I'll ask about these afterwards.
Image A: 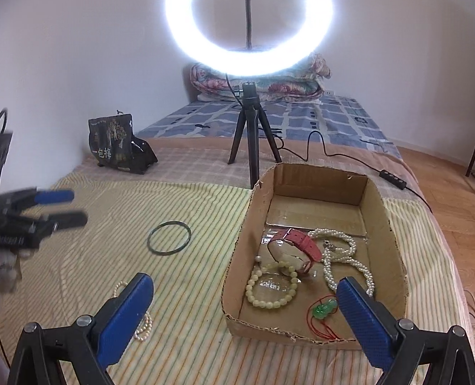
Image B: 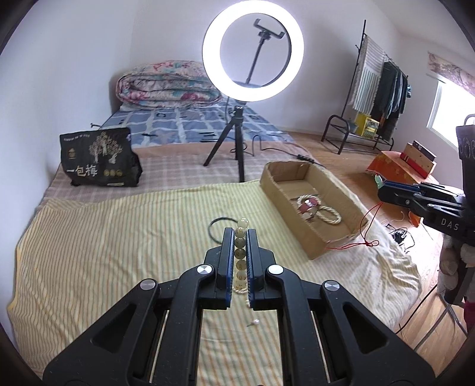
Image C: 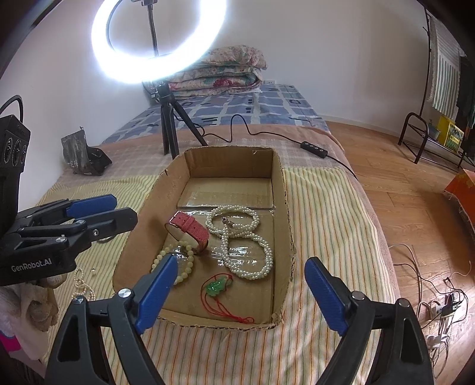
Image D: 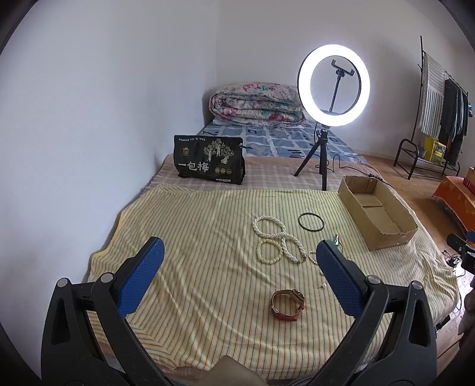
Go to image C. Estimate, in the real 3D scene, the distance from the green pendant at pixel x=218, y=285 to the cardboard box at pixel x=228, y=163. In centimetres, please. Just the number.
20.8
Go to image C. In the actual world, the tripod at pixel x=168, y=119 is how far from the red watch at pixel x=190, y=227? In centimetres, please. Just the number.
25.5
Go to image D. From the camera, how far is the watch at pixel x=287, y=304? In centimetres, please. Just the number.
26.3
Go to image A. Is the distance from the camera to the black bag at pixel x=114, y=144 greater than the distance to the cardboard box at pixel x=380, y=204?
yes
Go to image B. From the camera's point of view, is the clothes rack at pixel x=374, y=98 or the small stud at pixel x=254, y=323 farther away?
clothes rack
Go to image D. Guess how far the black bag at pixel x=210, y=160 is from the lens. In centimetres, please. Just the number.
56.9
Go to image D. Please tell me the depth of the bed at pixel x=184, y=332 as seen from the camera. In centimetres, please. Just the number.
21.3
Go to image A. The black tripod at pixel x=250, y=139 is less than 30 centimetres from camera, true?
no
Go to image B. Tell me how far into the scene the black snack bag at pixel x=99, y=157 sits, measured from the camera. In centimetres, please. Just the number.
34.1
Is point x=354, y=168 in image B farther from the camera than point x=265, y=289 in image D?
yes
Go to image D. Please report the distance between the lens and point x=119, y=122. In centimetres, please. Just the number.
38.8
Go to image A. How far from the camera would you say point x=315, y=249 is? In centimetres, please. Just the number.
22.3
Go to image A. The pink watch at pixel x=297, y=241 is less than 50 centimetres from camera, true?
yes
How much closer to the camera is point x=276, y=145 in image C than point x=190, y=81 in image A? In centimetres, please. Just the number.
70.3
